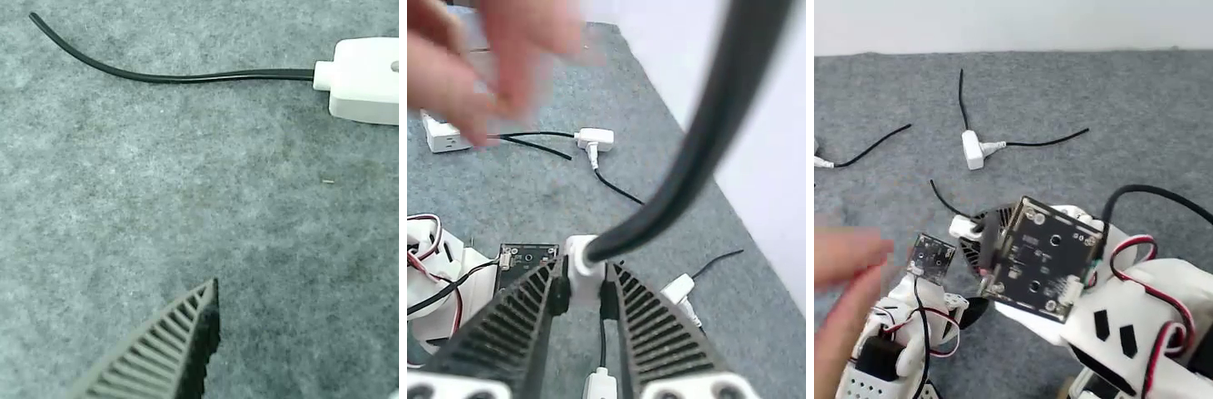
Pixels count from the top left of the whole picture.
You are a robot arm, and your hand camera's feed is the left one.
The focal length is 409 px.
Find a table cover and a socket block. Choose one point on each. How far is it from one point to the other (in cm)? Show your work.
Table cover: at (152, 198), depth ≈ 16.4 cm
Socket block: at (396, 82), depth ≈ 15.6 cm
Gap in the image plane ≈ 10.4 cm
Depth gap = 16.4 - 15.6 = 0.8 cm
Straight-line distance = sqrt(gap in the image plane^2 + depth gap^2) = sqrt(10.4^2 + 0.8^2) = 10.4 cm
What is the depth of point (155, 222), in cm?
16.1
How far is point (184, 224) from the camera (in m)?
0.161
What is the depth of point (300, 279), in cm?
15.4
